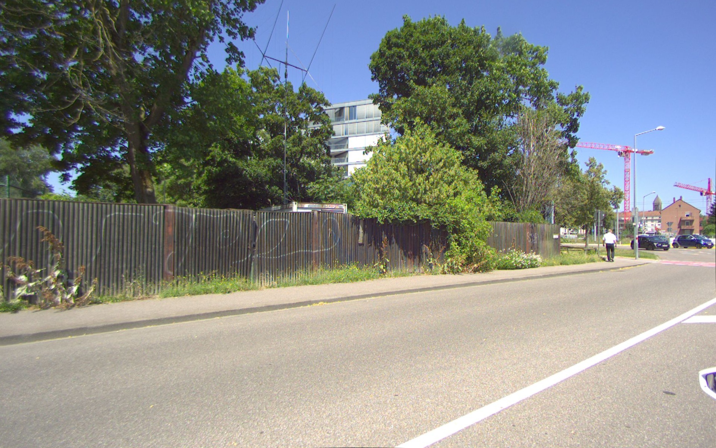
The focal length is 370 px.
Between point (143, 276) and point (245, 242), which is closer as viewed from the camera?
point (143, 276)

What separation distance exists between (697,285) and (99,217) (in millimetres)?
15939

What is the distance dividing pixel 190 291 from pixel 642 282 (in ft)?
43.3

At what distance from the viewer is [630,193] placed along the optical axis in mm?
30573

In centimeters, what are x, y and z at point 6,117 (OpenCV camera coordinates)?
(-1344, -398, 1392)

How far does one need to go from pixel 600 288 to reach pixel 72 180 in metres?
22.2

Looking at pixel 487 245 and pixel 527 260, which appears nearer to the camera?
pixel 487 245

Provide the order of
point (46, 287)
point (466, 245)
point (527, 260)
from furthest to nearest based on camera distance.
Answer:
point (527, 260) > point (466, 245) > point (46, 287)

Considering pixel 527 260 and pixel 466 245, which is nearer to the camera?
pixel 466 245

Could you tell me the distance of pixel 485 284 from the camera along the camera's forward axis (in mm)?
10946

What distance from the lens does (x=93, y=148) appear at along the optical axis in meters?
14.2

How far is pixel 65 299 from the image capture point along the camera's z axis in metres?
7.29

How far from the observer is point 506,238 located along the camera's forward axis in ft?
57.2

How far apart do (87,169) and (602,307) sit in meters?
20.9

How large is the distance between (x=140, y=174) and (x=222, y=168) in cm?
1080

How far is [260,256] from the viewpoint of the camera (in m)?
10.00

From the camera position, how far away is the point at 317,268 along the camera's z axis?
1106 centimetres

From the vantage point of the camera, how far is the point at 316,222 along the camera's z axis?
1115cm

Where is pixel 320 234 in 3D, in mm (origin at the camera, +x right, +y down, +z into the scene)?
(-1227, 231, 11234)

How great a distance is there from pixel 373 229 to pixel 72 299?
8.12m

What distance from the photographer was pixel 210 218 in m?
9.27

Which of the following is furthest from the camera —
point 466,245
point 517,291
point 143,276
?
point 466,245

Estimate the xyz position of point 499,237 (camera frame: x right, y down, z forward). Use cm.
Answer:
(641, 47, 1697)
